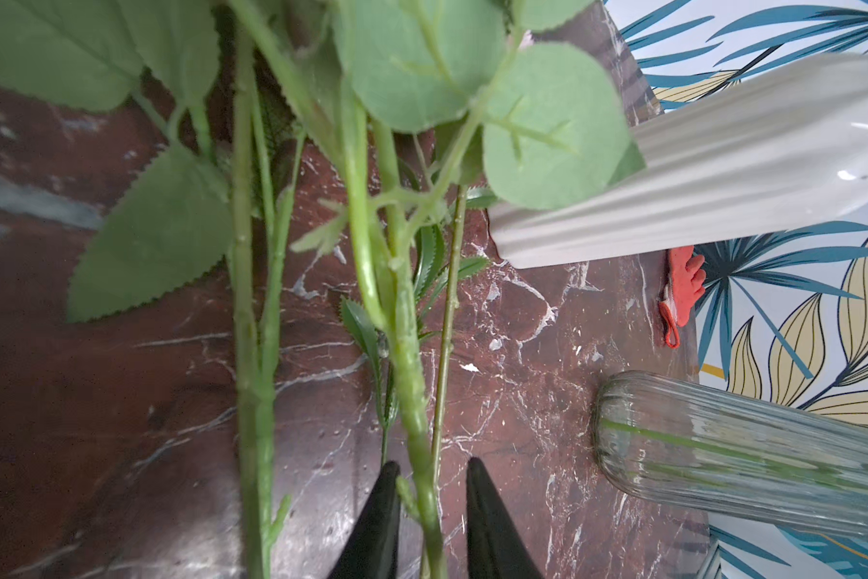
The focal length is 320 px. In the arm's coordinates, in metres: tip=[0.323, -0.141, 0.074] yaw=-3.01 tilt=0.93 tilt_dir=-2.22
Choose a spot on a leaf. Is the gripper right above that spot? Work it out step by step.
Leaf: pixel (160, 243)
Going straight down, the gripper lands at: (337, 430)
Offset right in the image ≈ -0.063 m
Offset up in the image ≈ 0.064 m
Image right, in the arm's axes = (cos(yaw), sin(yaw)) = (cos(-3.01), sin(-3.01)) = (-0.991, -0.131)
Image up, in the arm's axes = (-sin(yaw), cos(yaw)) = (0.131, -0.991)
Move = offset right · image right + offset up · image up = -0.063 · (-0.991, -0.131) + 0.064 · (0.131, -0.991) = (0.071, -0.055) m
Goal = tip + move = (0.323, -0.141) + (0.071, -0.055) = (0.394, -0.196) m
Length of the move = √(0.071² + (-0.055)²) = 0.090 m
Lined up (within 0.02 m)? 0.090 ≥ 0.02, so no
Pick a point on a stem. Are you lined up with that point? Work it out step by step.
Stem: pixel (244, 321)
Going straight down, the gripper lands at: (337, 430)
Offset right in the image ≈ -0.041 m
Offset up in the image ≈ 0.042 m
Image right, in the arm's axes = (cos(yaw), sin(yaw)) = (cos(-3.01), sin(-3.01)) = (-0.991, -0.131)
Image up, in the arm's axes = (-sin(yaw), cos(yaw)) = (0.131, -0.991)
Move = offset right · image right + offset up · image up = -0.041 · (-0.991, -0.131) + 0.042 · (0.131, -0.991) = (0.046, -0.036) m
Goal = tip + move = (0.323, -0.141) + (0.046, -0.036) = (0.369, -0.177) m
Length of the move = √(0.046² + (-0.036)²) = 0.058 m
Lined up (within 0.02 m)? 0.058 ≥ 0.02, so no
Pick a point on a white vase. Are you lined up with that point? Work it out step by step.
White vase: pixel (773, 156)
Going straight down, the gripper lands at: (337, 430)
Offset right in the image ≈ 0.095 m
Offset up in the image ≈ 0.096 m
Image right, in the arm's axes = (cos(yaw), sin(yaw)) = (cos(-3.01), sin(-3.01)) = (-0.991, -0.131)
Image up, in the arm's axes = (-sin(yaw), cos(yaw)) = (0.131, -0.991)
Move = offset right · image right + offset up · image up = 0.095 · (-0.991, -0.131) + 0.096 · (0.131, -0.991) = (-0.082, -0.108) m
Goal = tip + move = (0.323, -0.141) + (-0.082, -0.108) = (0.241, -0.249) m
Length of the move = √((-0.082)² + (-0.108)²) = 0.136 m
Lined up (within 0.02 m)? 0.136 ≥ 0.02, so no
